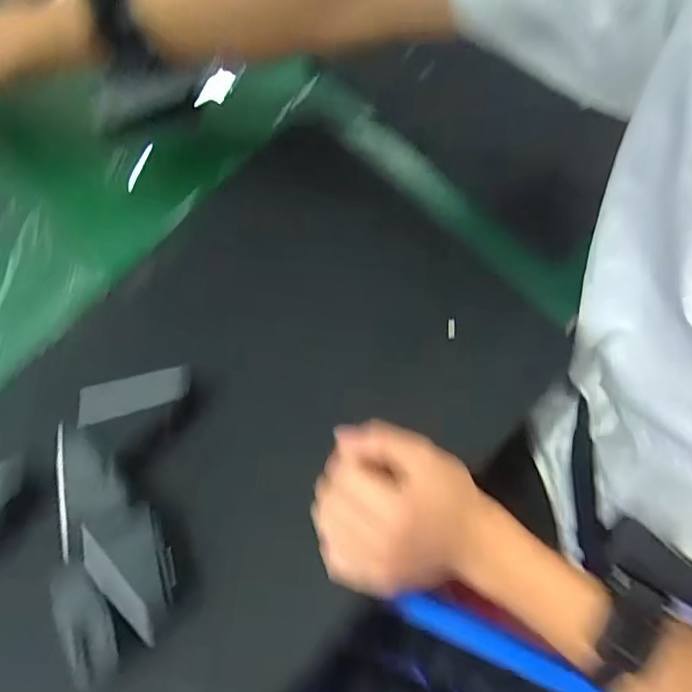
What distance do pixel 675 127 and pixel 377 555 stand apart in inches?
11.34

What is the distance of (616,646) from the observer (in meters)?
0.303

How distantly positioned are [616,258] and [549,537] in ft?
0.959

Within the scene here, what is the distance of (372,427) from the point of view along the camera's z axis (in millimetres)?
348

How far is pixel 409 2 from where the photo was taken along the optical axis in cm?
22.8

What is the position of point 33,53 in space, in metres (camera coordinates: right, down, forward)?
(-0.224, -0.210, 0.365)

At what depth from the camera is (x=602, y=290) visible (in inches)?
14.95

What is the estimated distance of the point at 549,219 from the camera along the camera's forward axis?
1.343 ft

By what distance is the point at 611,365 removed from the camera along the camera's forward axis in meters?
0.405

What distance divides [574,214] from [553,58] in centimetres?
15.5

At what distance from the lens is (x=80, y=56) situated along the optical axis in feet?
1.151

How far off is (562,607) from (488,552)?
0.053m

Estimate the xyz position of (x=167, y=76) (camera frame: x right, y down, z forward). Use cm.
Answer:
(-12.2, -18.4, 34.7)

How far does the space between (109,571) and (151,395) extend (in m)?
0.111

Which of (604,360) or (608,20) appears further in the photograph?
(604,360)

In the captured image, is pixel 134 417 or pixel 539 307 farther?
pixel 539 307

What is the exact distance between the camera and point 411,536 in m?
0.317

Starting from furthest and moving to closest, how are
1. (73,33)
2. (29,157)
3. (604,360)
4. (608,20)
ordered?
(29,157) → (604,360) → (73,33) → (608,20)

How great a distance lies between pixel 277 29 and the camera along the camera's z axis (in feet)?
1.452

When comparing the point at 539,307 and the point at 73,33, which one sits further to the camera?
the point at 539,307

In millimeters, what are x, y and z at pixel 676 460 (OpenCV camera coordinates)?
(233, 81, 358)

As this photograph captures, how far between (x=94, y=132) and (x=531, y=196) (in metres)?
0.331

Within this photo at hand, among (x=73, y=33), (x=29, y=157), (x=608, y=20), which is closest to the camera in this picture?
(x=608, y=20)
